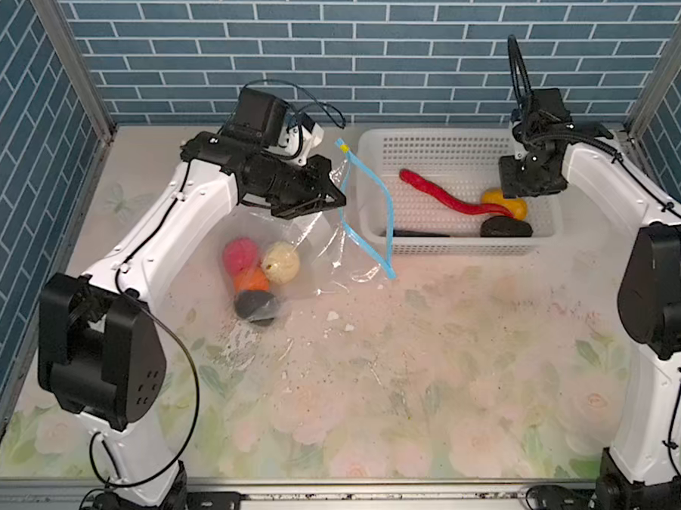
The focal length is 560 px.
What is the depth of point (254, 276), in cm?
88.1
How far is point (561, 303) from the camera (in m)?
0.971
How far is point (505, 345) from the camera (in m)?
0.921
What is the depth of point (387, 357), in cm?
90.5
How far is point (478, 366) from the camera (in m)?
0.896
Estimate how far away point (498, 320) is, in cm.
94.6
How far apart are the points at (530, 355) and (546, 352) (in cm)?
2.8
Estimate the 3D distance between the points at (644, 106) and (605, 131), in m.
0.576
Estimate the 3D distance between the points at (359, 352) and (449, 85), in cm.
59.1
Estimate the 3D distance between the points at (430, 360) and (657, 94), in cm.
77.0
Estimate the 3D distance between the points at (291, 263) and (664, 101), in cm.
85.9
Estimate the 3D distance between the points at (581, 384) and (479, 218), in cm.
33.3
